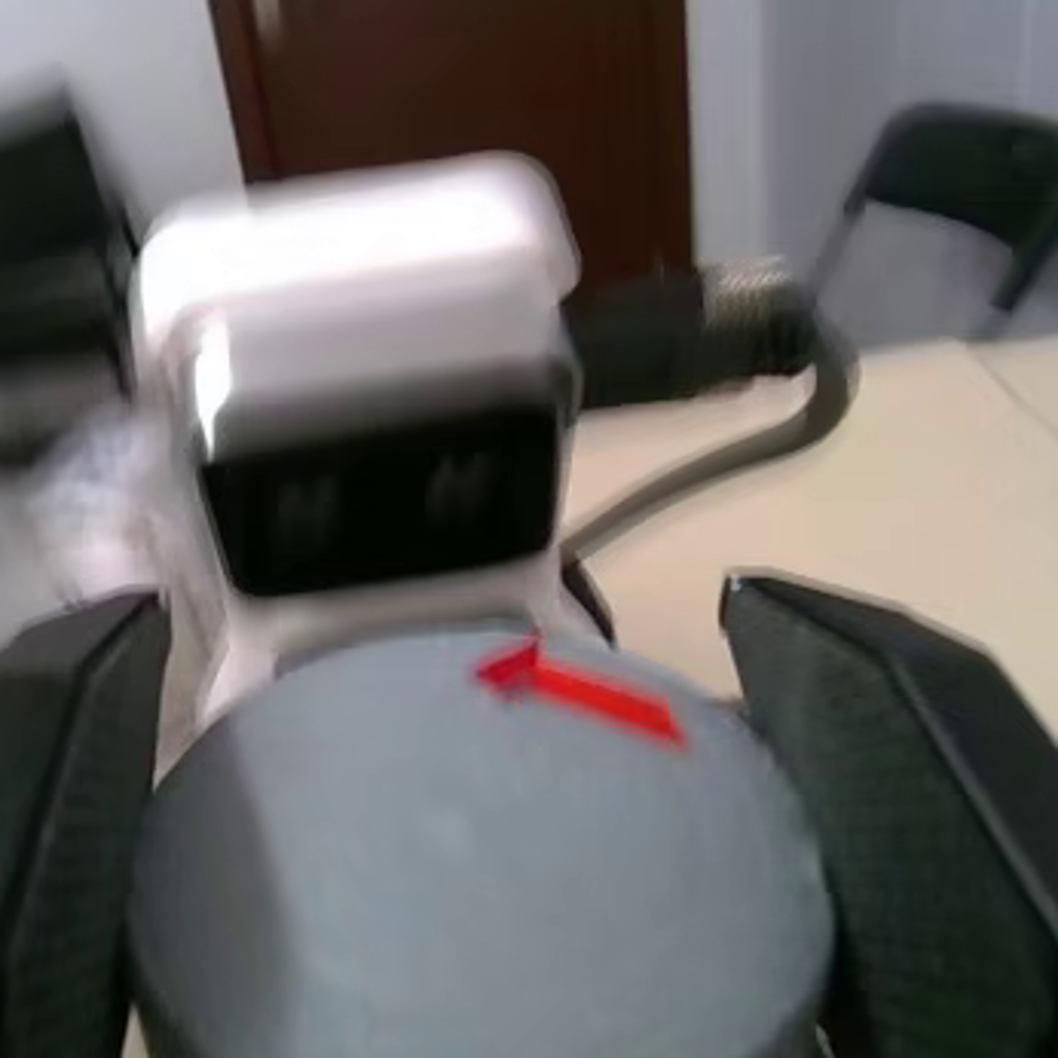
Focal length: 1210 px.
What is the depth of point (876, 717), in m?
0.076
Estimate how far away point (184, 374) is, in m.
0.127
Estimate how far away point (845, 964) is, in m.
0.080
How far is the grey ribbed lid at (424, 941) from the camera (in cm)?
7.6
